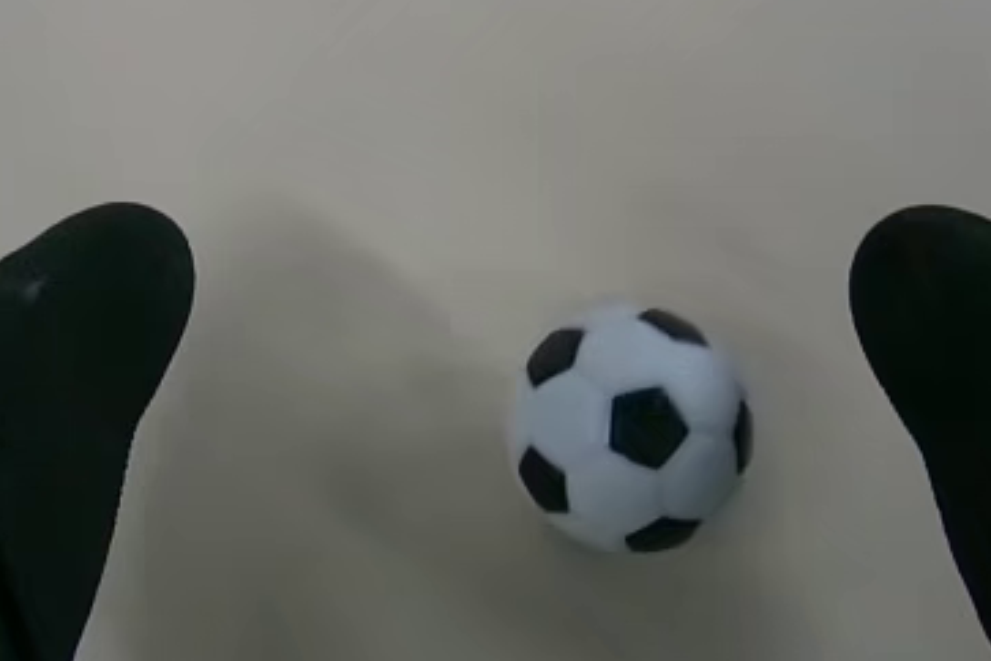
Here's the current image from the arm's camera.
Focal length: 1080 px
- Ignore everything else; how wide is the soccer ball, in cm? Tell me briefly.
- Around 2.2 cm across.
